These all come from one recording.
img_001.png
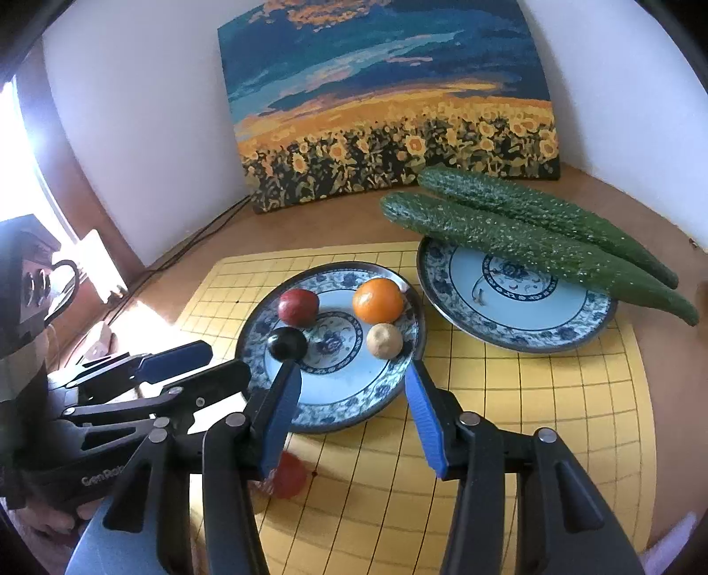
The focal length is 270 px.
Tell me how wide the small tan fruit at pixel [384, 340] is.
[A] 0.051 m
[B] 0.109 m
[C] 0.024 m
[C]
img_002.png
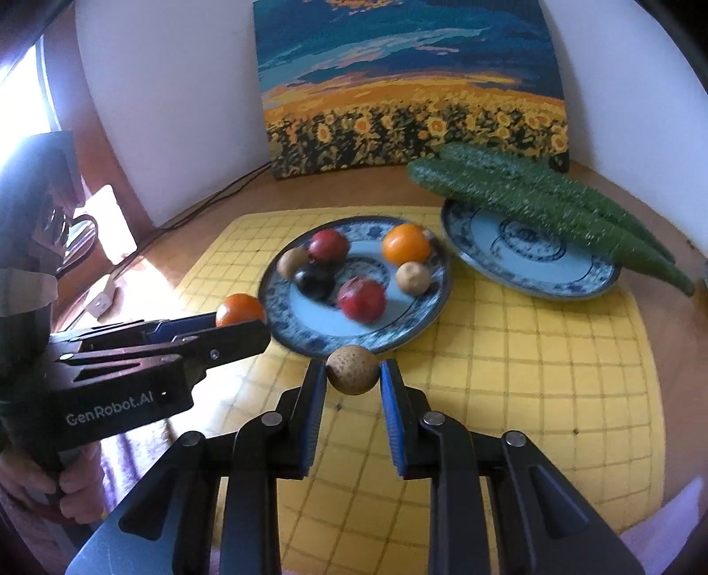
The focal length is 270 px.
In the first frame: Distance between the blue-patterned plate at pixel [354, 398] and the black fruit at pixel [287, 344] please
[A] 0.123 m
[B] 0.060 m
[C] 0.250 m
[B]
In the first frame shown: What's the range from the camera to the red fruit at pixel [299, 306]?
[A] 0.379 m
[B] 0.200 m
[B]
